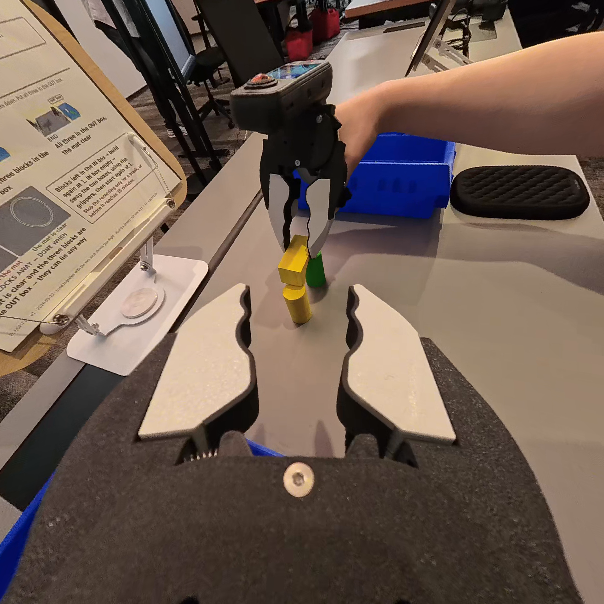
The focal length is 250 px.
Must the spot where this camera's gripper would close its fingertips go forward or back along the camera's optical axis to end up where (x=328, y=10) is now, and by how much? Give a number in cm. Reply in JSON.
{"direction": "forward", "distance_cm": 369.0}

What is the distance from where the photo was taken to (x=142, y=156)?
1.098ft

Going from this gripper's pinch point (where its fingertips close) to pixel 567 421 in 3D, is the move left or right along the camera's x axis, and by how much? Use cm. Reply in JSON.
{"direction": "right", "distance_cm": 25.9}

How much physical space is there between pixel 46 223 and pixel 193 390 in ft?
1.025

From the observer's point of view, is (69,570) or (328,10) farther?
(328,10)

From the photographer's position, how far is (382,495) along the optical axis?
4.7 cm

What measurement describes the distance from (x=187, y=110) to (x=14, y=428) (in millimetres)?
2602

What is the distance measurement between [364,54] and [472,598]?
1612mm

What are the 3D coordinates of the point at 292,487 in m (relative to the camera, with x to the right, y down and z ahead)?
(-0.002, 0.037, 0.051)

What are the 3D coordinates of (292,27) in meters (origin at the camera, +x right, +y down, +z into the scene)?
(-0.137, -4.050, 3.739)

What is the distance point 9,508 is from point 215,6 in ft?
5.084

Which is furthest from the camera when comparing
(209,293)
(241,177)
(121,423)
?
(241,177)

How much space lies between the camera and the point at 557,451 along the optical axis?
23.5cm

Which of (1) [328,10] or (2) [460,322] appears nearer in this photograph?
(2) [460,322]

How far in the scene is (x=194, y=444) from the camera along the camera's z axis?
6.2 centimetres

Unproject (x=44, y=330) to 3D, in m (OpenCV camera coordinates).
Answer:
(-0.253, 0.028, 0.249)

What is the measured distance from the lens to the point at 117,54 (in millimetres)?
3847

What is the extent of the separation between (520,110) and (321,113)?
193 mm

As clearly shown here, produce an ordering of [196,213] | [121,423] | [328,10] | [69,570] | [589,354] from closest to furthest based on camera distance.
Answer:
1. [69,570]
2. [121,423]
3. [589,354]
4. [196,213]
5. [328,10]

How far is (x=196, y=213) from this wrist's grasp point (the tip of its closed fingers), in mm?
540

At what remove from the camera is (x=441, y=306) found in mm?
340

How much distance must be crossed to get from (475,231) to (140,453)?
19.31 inches

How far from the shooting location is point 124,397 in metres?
0.068

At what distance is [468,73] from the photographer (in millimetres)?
247

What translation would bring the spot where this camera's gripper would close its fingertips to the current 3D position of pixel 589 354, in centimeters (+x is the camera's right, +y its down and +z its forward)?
(31.4, 6.5, 13.2)

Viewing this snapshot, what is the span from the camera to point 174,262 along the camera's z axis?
1.599ft
